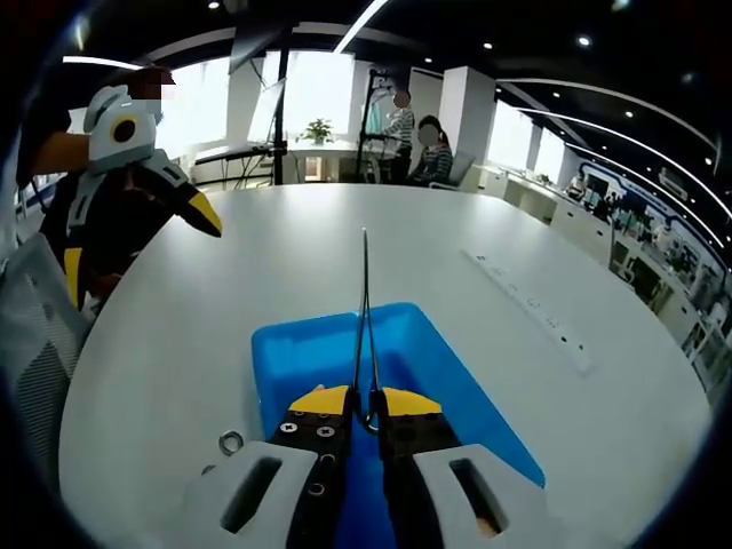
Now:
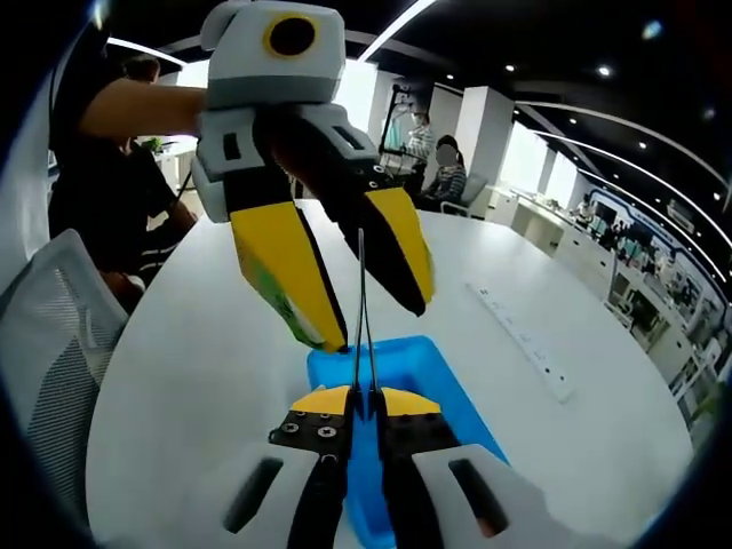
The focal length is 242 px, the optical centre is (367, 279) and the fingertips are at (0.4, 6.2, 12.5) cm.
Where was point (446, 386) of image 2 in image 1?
[442, 362]
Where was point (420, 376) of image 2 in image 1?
[408, 353]
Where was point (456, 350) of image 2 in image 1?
[454, 320]
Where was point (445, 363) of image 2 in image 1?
[439, 335]
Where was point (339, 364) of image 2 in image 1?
[295, 343]
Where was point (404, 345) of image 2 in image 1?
[384, 316]
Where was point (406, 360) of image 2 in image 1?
[389, 334]
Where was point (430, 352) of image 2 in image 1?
[419, 323]
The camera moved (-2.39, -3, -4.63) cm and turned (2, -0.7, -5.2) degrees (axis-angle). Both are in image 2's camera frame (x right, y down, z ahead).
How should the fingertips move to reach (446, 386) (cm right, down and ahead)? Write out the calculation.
Same point in image 1: (442, 362)
Lens distortion: too large to triangulate
Estimated depth ~ 19.9 cm
Right of the camera ~ 7.3 cm
Down from the camera ~ 9.8 cm
From the fingertips = (right, down, depth) - fingertips = (7.3, 9.8, 19.9) - (0.4, 6.2, 12.5) = (6.9, 3.6, 7.4) cm
Between the fingers? no
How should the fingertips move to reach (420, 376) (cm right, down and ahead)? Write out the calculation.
Same point in image 1: (408, 353)
Lens distortion: too large to triangulate
Estimated depth ~ 23.3 cm
Right of the camera ~ 5.5 cm
Down from the camera ~ 10.1 cm
From the fingertips = (right, down, depth) - fingertips = (5.5, 10.1, 23.3) - (0.4, 6.2, 12.5) = (5.1, 3.9, 10.8) cm
Between the fingers? no
